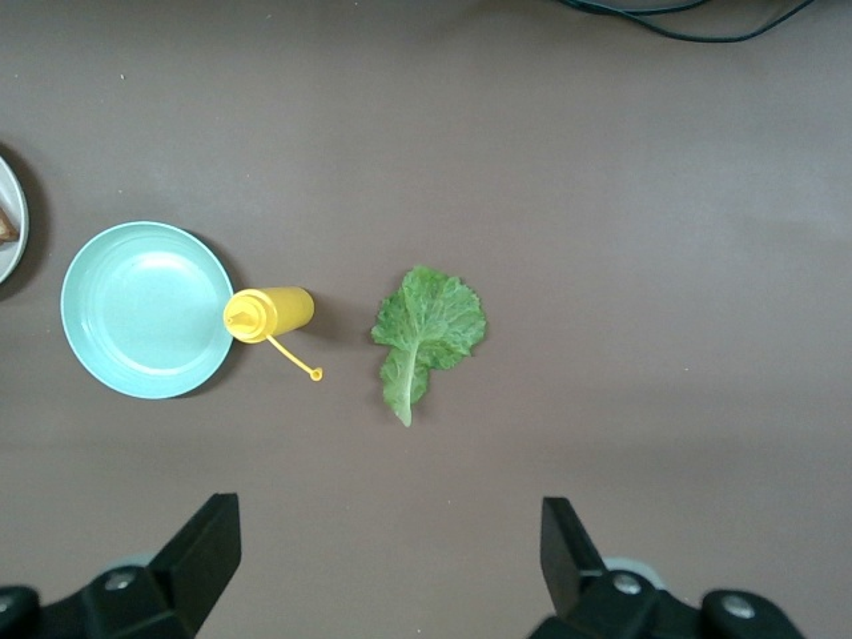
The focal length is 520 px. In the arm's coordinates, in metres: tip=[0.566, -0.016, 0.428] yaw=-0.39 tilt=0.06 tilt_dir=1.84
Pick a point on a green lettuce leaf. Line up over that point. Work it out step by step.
Green lettuce leaf: at (430, 322)
Going straight down, the gripper lands at: (429, 348)
Gap right in the image ≈ 0.002 m
Gap up in the image ≈ 0.029 m
Image right, in the arm's axes = (cos(yaw), sin(yaw)) = (cos(-0.39), sin(-0.39)) = (0.925, -0.380)
Image up, in the arm's axes = (-sin(yaw), cos(yaw)) = (0.380, 0.925)
Move = gap right * image right + gap up * image up = 0.002 * (0.925, -0.380) + 0.029 * (0.380, 0.925) = (0.013, 0.026) m
New position = tip + move = (0.566, -0.016) + (0.013, 0.026) = (0.579, 0.010) m
Length of the move = sqrt(0.013^2 + 0.026^2) = 0.029 m
Lined up already (within 0.02 m)? 0.029 >= 0.02, so no
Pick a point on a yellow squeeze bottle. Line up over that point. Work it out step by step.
Yellow squeeze bottle: at (258, 313)
Going straight down, the gripper lands at: (429, 348)
Gap right in the image ≈ -0.141 m
Gap up in the image ≈ 0.049 m
Image right, in the arm's axes = (cos(yaw), sin(yaw)) = (cos(-0.39), sin(-0.39)) = (0.925, -0.380)
Image up, in the arm's axes = (-sin(yaw), cos(yaw)) = (0.380, 0.925)
Move = gap right * image right + gap up * image up = -0.141 * (0.925, -0.380) + 0.049 * (0.380, 0.925) = (-0.112, 0.099) m
New position = tip + move = (0.566, -0.016) + (-0.112, 0.099) = (0.454, 0.083) m
Length of the move = sqrt((-0.112)^2 + 0.099^2) = 0.149 m
Lined up already (within 0.02 m)? 0.149 >= 0.02, so no
